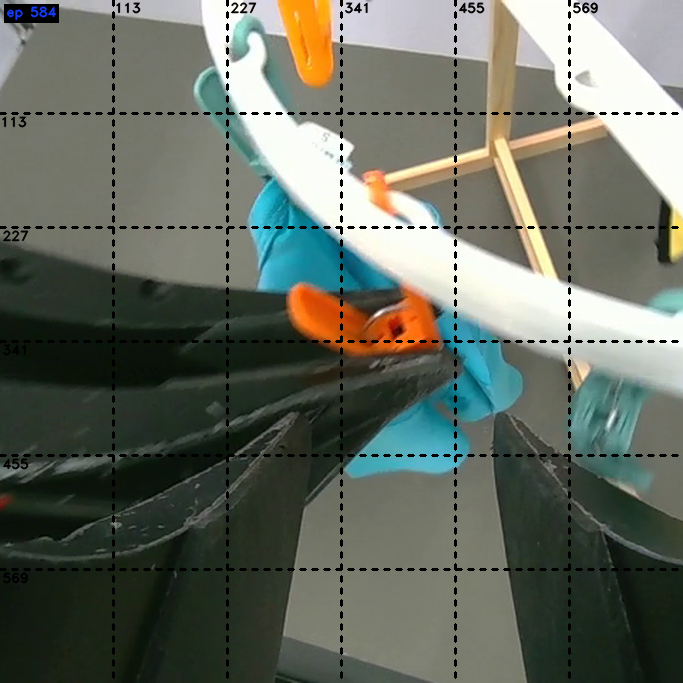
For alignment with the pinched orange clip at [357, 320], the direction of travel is left.
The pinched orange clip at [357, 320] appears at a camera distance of 16 centimeters.
